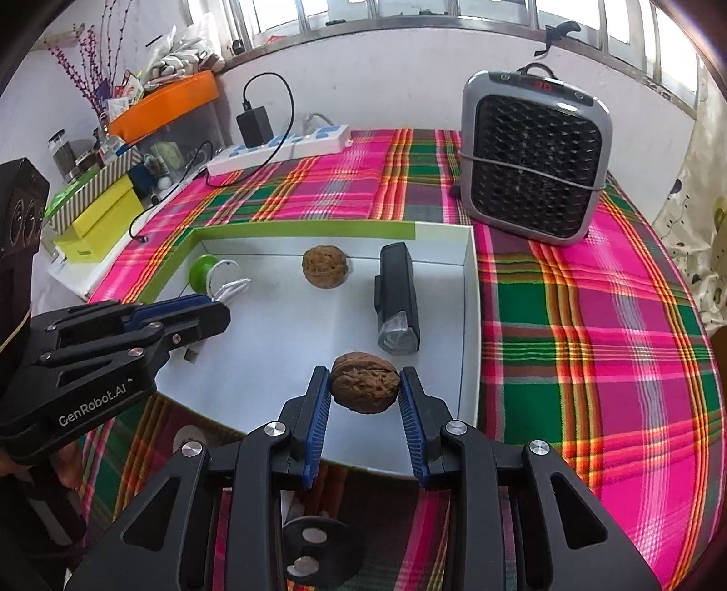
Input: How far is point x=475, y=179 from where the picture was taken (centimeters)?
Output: 18.3 centimeters, roughly.
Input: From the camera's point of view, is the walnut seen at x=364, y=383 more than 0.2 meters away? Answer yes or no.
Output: no
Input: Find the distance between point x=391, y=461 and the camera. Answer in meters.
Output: Around 0.119 meters.
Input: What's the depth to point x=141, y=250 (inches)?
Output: Estimated at 11.6 inches.
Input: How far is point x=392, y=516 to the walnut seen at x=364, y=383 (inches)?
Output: Just about 2.8 inches.
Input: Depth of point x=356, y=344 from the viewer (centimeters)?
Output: Maybe 16.3 centimeters.
